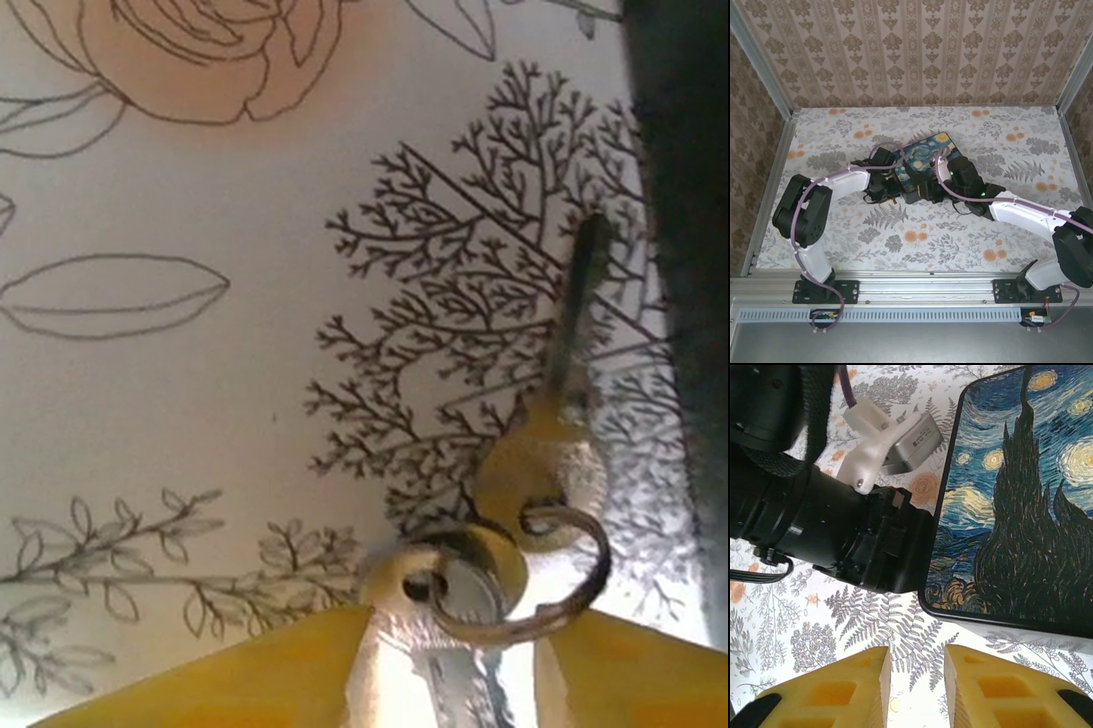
**To aim at the small silver key located at column 459, row 718, must I shift up or down in what my camera sees?**
down

**At what distance from the camera does the small silver key located at column 459, row 718 appear?**
106 mm

